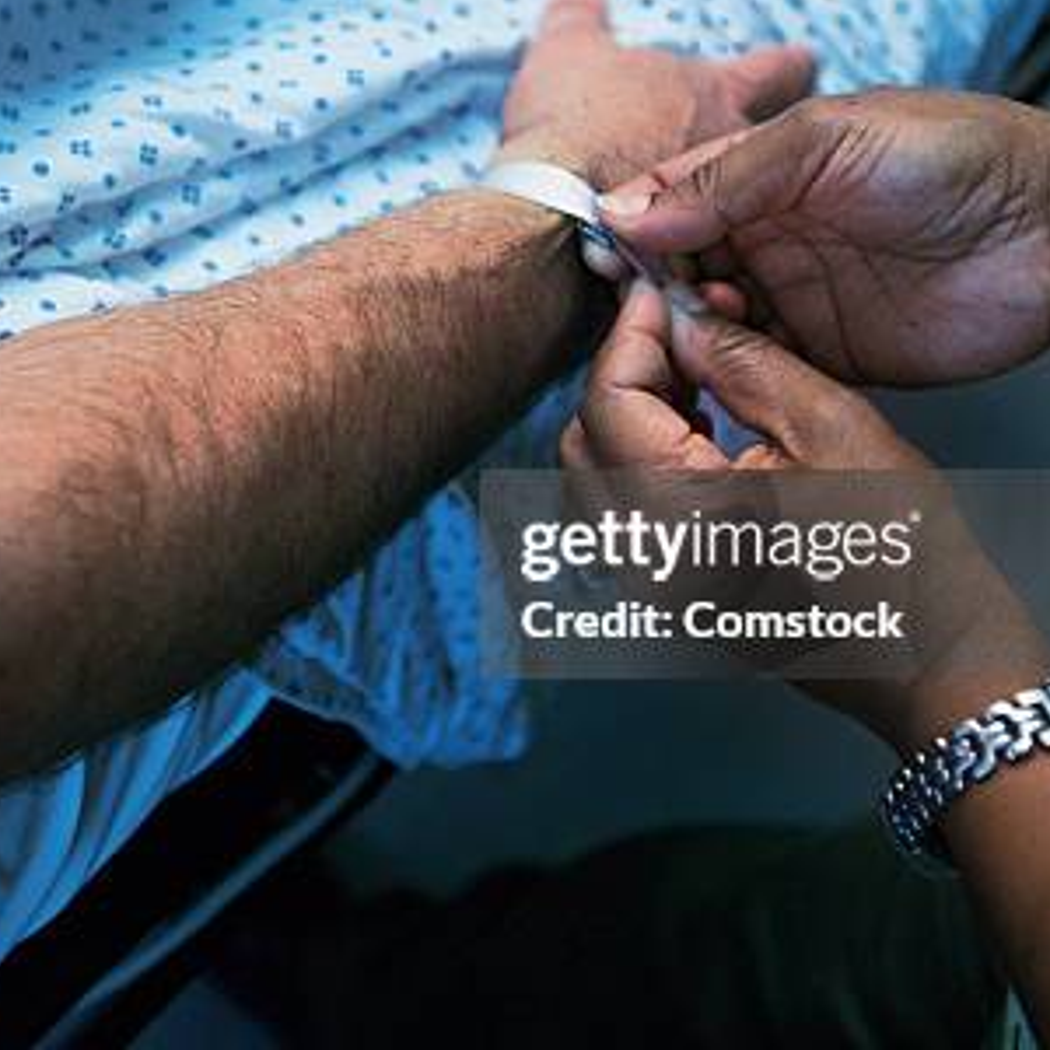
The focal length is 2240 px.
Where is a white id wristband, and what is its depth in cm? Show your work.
Location: (565, 204)
Edge pixels: (498, 162), (635, 271)
Span in the image = √((635 − 498)² + (271 − 162)²) = 175 px
Real span ≈ 5.3 cm
Depth = focal length × real span / span in the image = 2240 × 5.3 / 175 = 67.8 cm
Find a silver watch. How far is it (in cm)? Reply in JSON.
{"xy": [985, 757], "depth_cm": 57.9}
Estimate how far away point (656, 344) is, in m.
0.665
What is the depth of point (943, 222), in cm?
68.4
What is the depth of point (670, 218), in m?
0.667
